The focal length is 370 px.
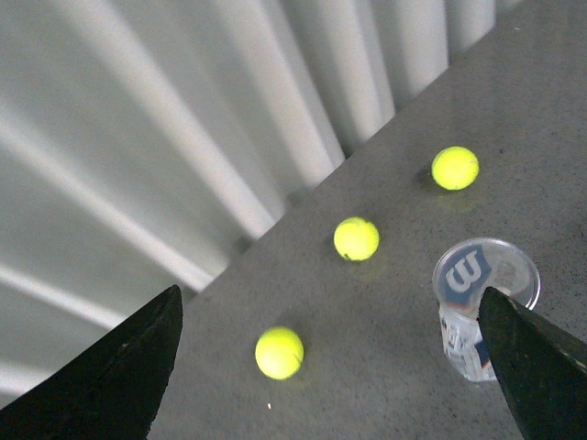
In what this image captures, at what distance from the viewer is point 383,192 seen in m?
0.649

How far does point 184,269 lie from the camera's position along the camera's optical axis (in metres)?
0.647

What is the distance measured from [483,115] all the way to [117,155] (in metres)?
0.623

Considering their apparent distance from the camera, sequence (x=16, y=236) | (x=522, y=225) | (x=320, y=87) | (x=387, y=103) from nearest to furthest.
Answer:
(x=16, y=236), (x=522, y=225), (x=320, y=87), (x=387, y=103)

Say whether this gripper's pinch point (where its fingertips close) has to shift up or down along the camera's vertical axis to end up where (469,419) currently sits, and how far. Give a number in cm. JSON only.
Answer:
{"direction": "down", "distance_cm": 19.3}

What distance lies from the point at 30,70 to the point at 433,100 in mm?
680

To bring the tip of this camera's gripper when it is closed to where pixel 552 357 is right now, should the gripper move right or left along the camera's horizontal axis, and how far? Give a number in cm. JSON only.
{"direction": "right", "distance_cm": 4.4}

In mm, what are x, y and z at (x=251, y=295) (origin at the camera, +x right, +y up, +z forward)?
(-69, -118, 616)

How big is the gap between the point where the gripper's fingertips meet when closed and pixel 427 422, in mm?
398

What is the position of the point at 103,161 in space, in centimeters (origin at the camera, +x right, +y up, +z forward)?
(-25.1, 8.4, 48.0)

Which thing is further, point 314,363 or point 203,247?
point 203,247

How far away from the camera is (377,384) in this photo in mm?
457

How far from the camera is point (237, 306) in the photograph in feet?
2.010

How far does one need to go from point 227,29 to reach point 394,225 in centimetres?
38.2

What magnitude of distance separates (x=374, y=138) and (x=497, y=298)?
2.259 feet

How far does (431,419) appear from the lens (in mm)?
414

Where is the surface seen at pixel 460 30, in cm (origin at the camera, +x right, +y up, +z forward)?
(36.7, 42.6, 79.3)

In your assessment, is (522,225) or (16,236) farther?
(522,225)

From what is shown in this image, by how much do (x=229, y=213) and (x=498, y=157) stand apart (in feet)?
1.531

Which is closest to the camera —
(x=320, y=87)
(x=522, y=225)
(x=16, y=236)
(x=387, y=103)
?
(x=16, y=236)

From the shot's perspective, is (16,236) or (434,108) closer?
(16,236)

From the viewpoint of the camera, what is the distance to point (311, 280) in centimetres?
59.1

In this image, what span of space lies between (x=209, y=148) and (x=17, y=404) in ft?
1.704

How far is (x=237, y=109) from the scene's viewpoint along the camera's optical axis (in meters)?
0.569

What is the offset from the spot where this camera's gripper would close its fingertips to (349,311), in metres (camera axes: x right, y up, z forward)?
(0.074, -0.103, 0.431)

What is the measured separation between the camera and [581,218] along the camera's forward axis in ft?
1.609

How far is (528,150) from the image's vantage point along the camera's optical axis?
1.921ft
